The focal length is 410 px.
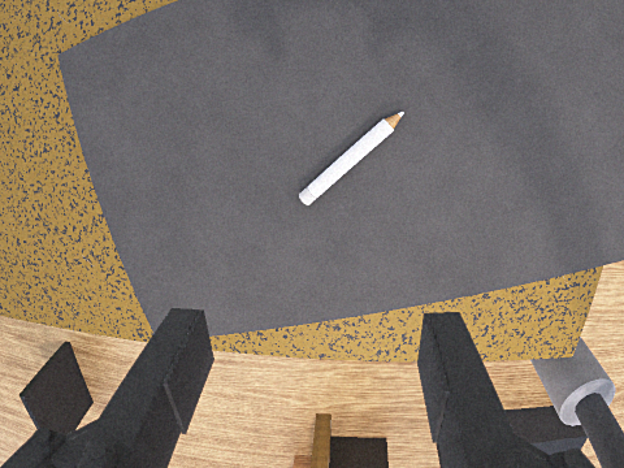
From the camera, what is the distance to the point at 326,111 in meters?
0.356

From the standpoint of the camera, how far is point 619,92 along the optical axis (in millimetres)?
312

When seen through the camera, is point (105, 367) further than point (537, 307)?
Yes

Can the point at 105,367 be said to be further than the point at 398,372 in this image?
Yes

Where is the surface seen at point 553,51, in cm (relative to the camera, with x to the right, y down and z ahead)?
(22.0, -17.1, 30.9)

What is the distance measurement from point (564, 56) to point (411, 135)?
171 millimetres

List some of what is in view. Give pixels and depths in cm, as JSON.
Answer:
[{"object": "marker", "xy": [349, 159], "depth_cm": 35.7}]

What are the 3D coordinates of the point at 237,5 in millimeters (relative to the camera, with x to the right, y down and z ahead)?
(-70, -203, 326)

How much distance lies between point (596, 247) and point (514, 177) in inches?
5.39

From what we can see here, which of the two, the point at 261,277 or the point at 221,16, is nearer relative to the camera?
the point at 221,16

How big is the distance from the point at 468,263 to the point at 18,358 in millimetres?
2267

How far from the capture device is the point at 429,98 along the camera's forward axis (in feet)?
1.121

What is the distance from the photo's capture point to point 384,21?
0.320 m

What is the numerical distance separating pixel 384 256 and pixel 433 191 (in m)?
0.081

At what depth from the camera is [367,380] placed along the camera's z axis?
1521mm

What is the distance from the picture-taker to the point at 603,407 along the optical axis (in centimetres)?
40.1

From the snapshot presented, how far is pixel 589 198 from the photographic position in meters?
0.357

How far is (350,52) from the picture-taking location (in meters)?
0.334
